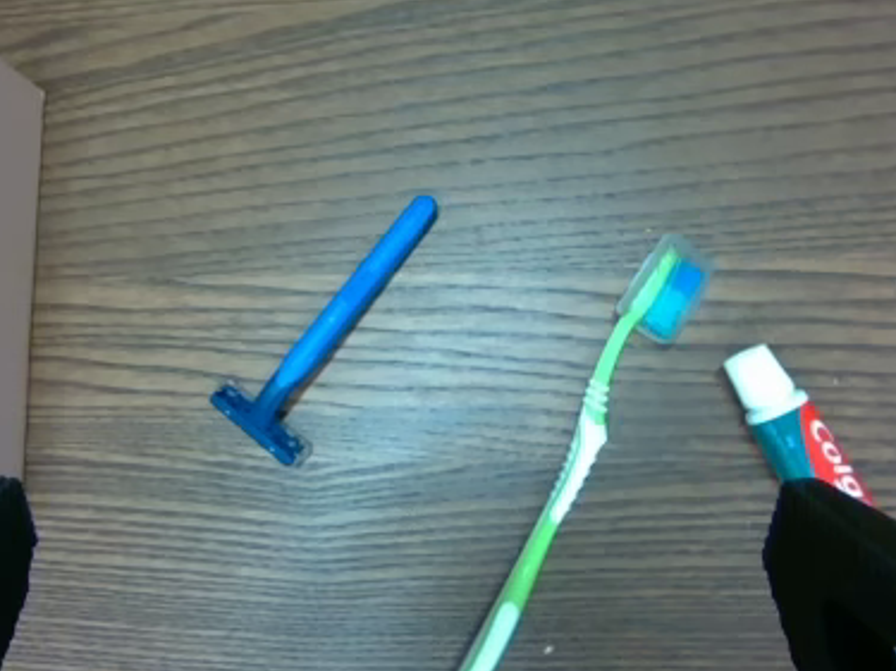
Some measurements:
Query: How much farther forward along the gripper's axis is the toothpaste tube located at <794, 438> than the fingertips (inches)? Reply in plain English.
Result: Moving straight along its axis, the tool tip reaches the level of the toothpaste tube located at <794, 438> after 5.3 inches.
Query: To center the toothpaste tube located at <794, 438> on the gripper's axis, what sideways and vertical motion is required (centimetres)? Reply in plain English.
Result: In the gripper's own frame, pointing the fingers straight at the toothpaste tube located at <794, 438> calls for a shift of 13.4 centimetres to the right and 9.5 centimetres down.
